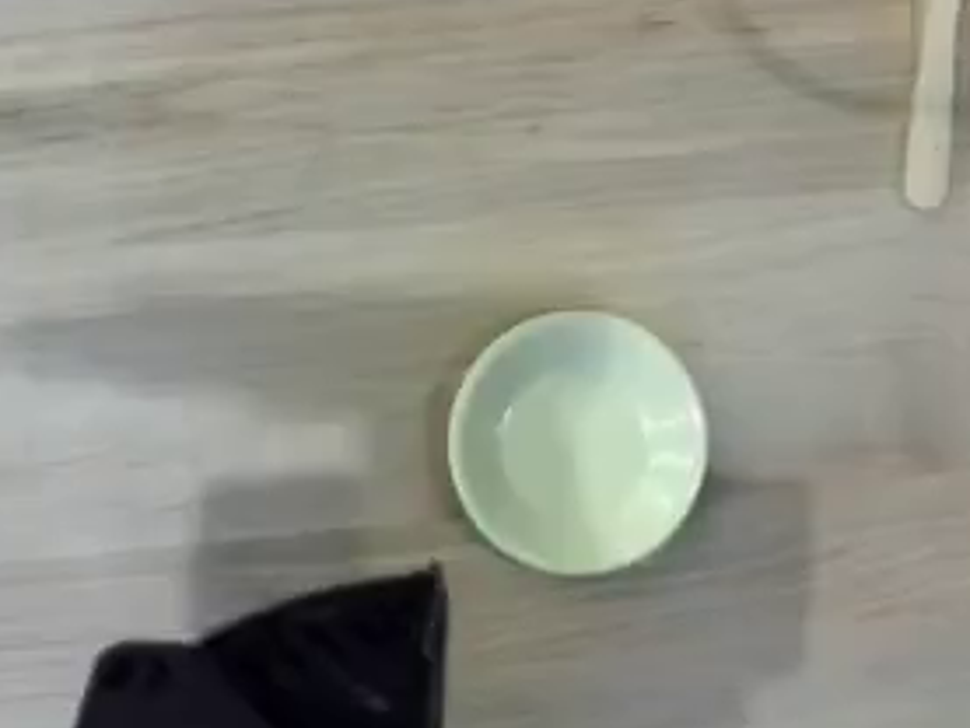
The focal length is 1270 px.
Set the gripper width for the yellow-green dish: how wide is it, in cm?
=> 8.1 cm
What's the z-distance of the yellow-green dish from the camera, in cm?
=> 39.3 cm
